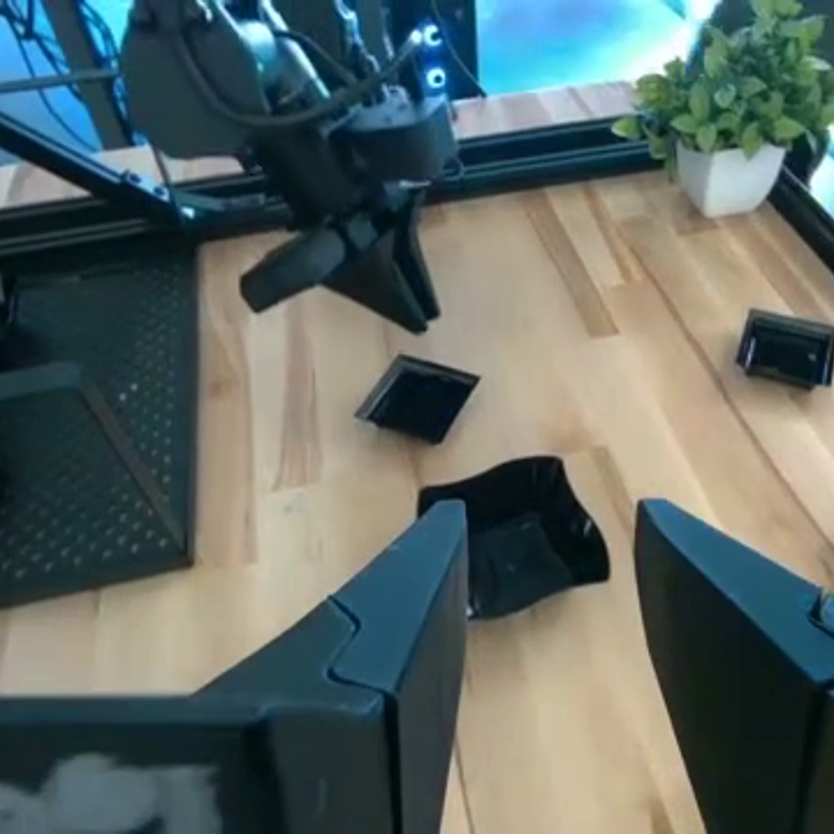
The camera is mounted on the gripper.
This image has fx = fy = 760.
Operator: How far away is the plate near (420, 399) from the hand's fingertips?
Robot: 0.393 m.
